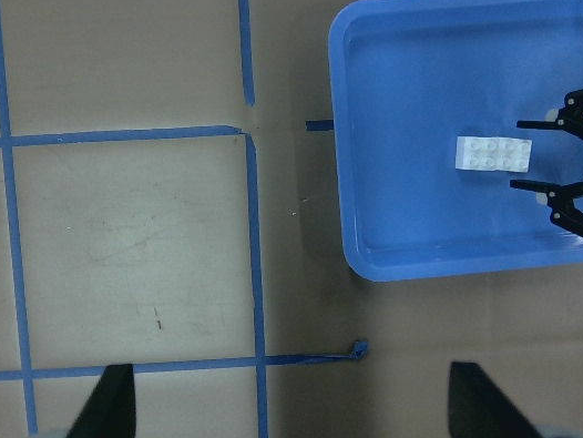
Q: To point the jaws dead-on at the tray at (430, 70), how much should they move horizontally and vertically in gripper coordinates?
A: right by 0.163 meters, up by 0.132 meters
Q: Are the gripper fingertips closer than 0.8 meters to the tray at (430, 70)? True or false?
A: true
